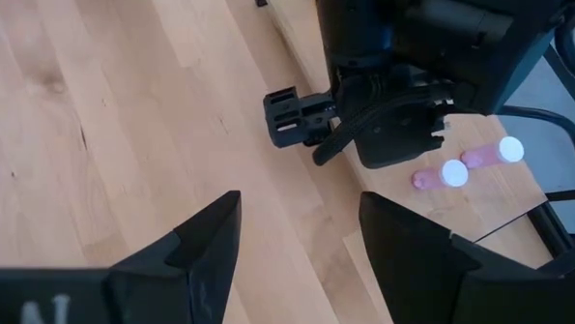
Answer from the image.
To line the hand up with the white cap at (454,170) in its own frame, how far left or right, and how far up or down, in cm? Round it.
It's 17 centimetres to the right and 7 centimetres down.

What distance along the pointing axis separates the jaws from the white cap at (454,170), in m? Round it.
Approximately 0.18 metres.

